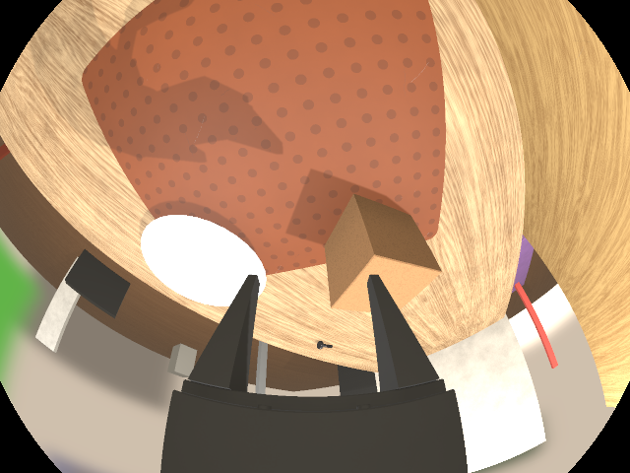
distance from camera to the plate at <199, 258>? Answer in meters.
0.245 m.
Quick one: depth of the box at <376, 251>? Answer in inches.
5.6 in.
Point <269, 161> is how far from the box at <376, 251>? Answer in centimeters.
11.5 cm.
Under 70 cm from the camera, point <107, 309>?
No.
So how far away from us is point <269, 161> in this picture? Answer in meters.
0.174 m.
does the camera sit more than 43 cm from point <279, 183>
No.
